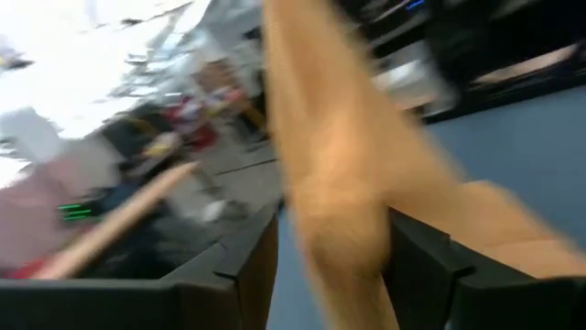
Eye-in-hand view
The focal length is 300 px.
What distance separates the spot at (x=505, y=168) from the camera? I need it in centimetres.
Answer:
About 40.9 cm
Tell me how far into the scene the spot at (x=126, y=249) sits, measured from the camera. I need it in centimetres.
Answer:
About 229.8 cm
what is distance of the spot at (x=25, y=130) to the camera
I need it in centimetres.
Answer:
About 273.1 cm
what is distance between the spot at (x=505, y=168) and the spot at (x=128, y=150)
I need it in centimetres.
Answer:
About 307.0 cm
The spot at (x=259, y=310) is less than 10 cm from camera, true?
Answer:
Yep
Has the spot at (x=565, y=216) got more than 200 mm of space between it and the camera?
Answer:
Yep
